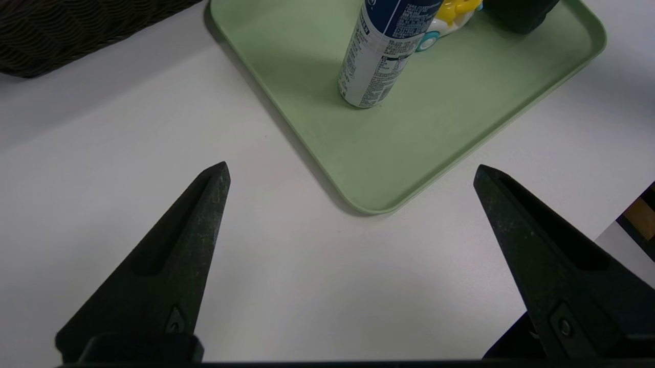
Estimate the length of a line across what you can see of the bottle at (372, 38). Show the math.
Real size ≈ 4.4 cm
Endpoints: (354, 28), (407, 58)
Apparent size = √((407 - 354)² + (58 - 28)²) = 61 px
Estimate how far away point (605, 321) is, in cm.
6.7
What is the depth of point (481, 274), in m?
0.291
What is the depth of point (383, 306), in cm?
27.0
